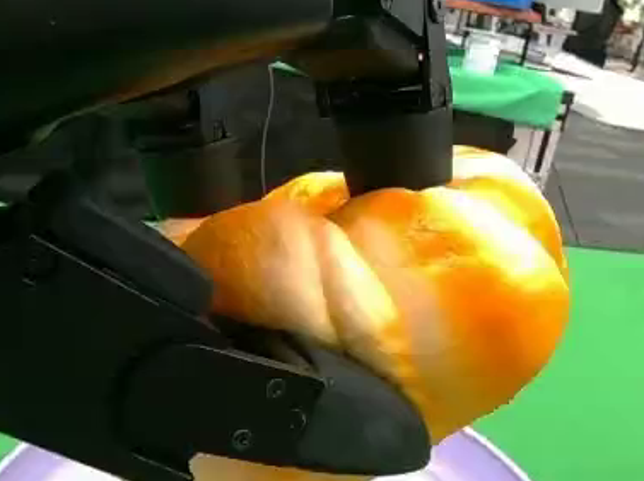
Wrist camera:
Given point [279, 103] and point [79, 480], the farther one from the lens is point [279, 103].
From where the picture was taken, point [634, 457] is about 0.317 m away.
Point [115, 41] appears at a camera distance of 0.066 m.
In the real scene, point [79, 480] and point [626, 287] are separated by 0.425 m, point to point.
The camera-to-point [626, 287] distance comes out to 0.517 m.
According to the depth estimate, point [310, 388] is 0.099 m from the camera.
